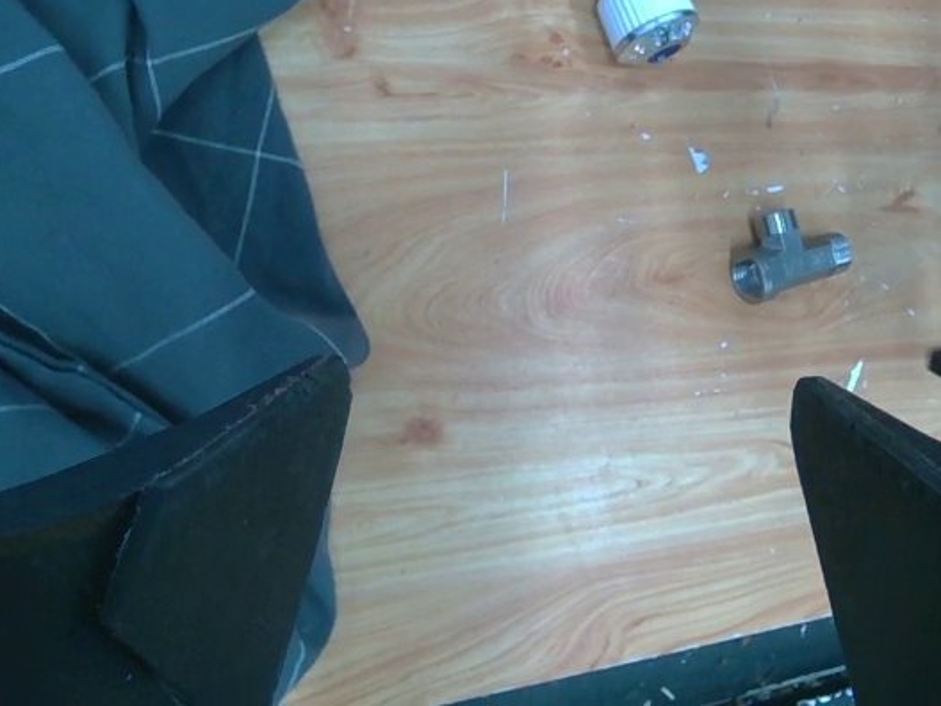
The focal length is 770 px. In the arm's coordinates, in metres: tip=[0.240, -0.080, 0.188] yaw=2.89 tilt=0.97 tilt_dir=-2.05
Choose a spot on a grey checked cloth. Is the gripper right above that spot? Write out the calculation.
Grey checked cloth: at (66, 279)
Where the gripper would land: (439, 351)
Offset right in the image ≈ -0.124 m
Offset up in the image ≈ 0.023 m
Image right, in the arm's axes = (cos(yaw), sin(yaw)) = (cos(2.89), sin(2.89)) = (-0.969, 0.249)
Image up, in the arm's axes = (-sin(yaw), cos(yaw)) = (-0.249, -0.969)
Move = offset right × image right + offset up × image up = -0.124 × (-0.969, 0.249) + 0.023 × (-0.249, -0.969) = (0.114, -0.053) m
Target = tip + move = (0.240, -0.080) + (0.114, -0.053) = (0.354, -0.133) m
Distance to move = √(0.114² + (-0.053)²) = 0.126 m
Lined up (within 0.02 m)? 0.126 ≥ 0.02, so no
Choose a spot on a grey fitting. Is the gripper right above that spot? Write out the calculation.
Grey fitting: at (792, 261)
Where the gripper would land: (439, 351)
Offset right in the image ≈ 0.153 m
Offset up in the image ≈ 0.042 m
Image right, in the arm's axes = (cos(yaw), sin(yaw)) = (cos(2.89), sin(2.89)) = (-0.969, 0.249)
Image up, in the arm's axes = (-sin(yaw), cos(yaw)) = (-0.249, -0.969)
Move = offset right × image right + offset up × image up = 0.153 × (-0.969, 0.249) + 0.042 × (-0.249, -0.969) = (-0.159, -0.003) m
Target = tip + move = (0.240, -0.080) + (-0.159, -0.003) = (0.081, -0.083) m
Distance to move = √((-0.159)² + (-0.003)²) = 0.159 m
Lined up (within 0.02 m)? 0.159 ≥ 0.02, so no
